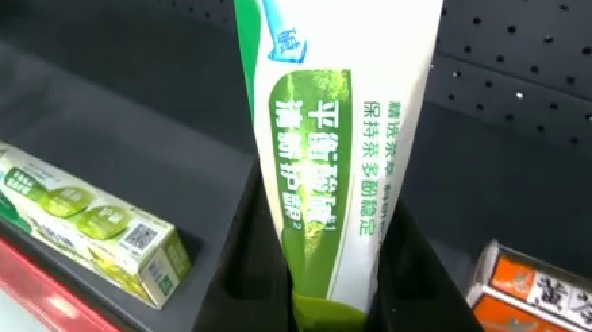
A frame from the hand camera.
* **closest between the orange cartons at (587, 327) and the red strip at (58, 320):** The orange cartons
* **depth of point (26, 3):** 58 cm
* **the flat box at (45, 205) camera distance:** 28 cm
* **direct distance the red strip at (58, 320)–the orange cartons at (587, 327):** 34 cm
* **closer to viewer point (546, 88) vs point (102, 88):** Point (546, 88)
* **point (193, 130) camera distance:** 40 cm
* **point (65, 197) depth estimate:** 28 cm
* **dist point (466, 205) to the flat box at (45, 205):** 29 cm
